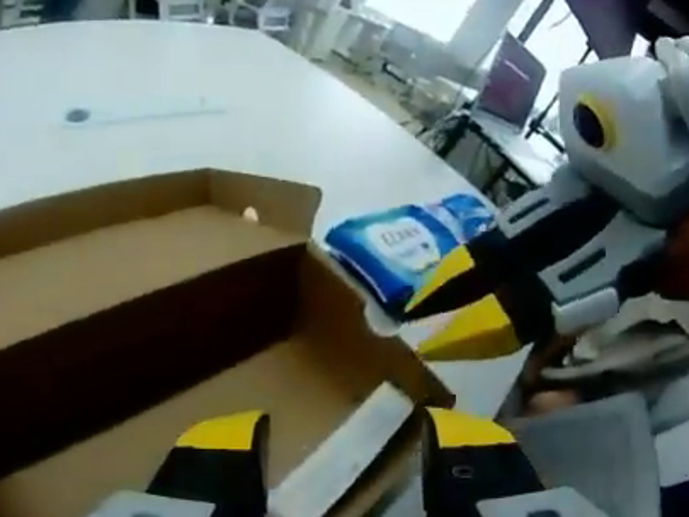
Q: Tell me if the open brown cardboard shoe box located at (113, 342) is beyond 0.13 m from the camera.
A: yes
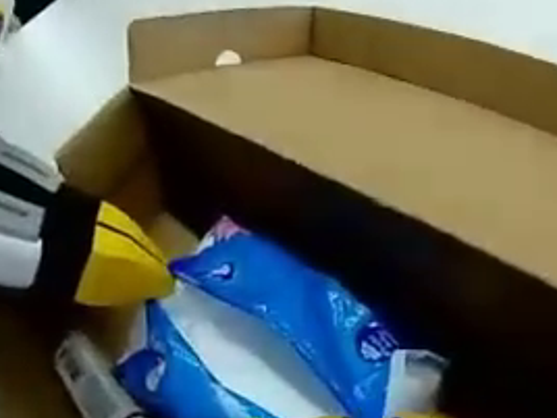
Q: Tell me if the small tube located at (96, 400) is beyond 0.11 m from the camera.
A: yes
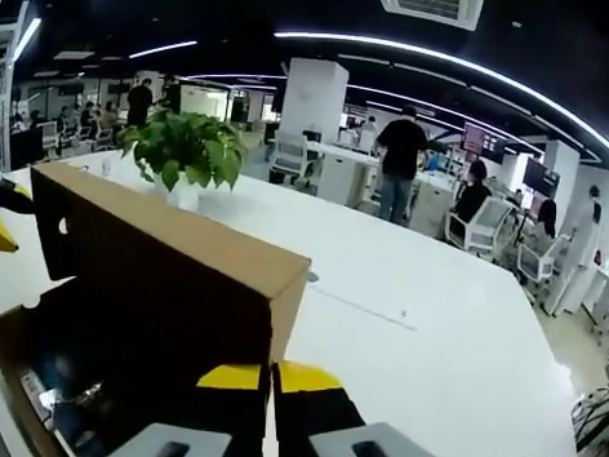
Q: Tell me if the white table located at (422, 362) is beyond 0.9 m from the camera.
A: no
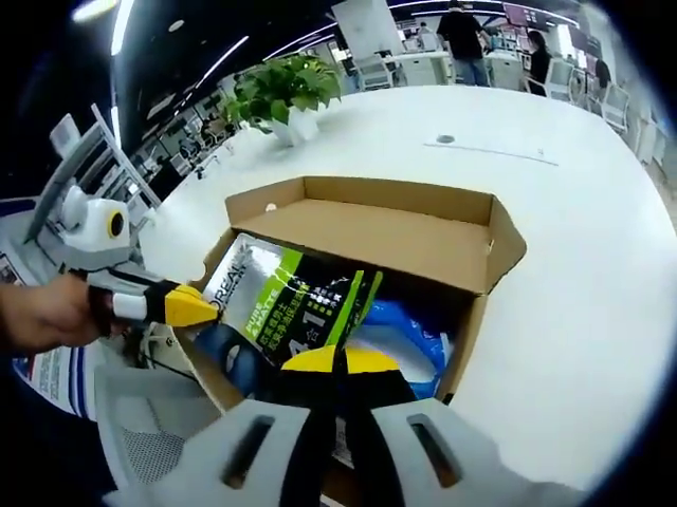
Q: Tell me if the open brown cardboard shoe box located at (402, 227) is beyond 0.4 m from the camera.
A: no
